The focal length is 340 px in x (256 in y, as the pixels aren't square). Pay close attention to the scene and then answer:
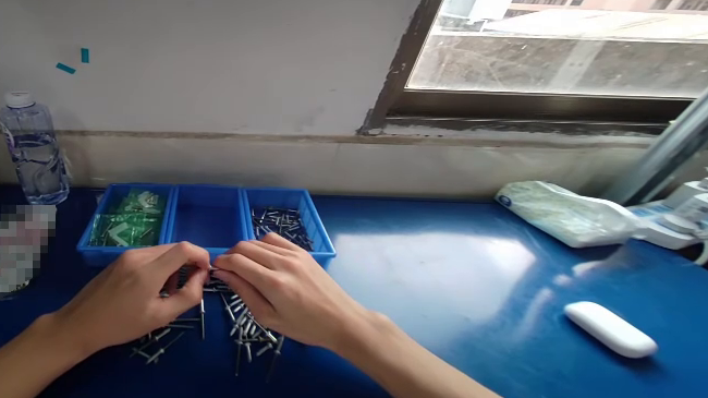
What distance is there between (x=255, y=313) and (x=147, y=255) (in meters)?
0.12

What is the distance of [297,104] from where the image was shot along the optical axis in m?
0.49

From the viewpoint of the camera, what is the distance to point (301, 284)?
333 mm

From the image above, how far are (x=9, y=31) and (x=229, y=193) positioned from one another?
41.4 cm

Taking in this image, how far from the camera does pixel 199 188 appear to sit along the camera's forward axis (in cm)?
48.7

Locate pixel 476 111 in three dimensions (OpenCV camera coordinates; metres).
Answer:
(0.209, -0.209, 0.713)

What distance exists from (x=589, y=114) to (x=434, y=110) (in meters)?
0.30

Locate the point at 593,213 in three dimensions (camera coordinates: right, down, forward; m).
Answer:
(0.300, 0.007, 0.664)

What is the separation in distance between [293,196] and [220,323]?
236 millimetres

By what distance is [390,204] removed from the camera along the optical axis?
672 millimetres

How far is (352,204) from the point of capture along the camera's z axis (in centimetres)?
64.2

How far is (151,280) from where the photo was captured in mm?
275

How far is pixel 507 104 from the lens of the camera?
71.5 cm

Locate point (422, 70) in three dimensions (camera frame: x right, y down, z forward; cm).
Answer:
(10.9, -25.6, 56.6)

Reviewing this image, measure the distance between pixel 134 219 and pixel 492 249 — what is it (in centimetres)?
47.9

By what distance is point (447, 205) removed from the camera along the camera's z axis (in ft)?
2.32

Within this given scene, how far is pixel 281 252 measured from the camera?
0.35 m
